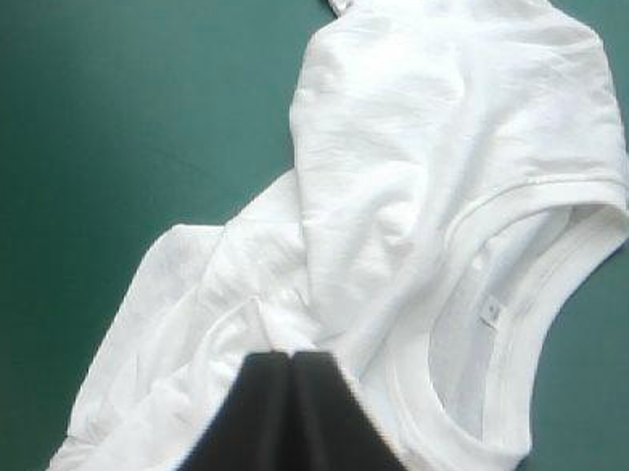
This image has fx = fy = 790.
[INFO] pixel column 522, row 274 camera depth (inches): 18
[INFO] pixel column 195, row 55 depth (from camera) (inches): 24
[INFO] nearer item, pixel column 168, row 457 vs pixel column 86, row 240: pixel column 168, row 457
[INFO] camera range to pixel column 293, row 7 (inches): 24
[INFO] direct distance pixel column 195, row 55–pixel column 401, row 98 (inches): 7
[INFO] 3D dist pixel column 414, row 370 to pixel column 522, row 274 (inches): 3
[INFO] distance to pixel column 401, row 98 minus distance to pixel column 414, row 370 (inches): 3
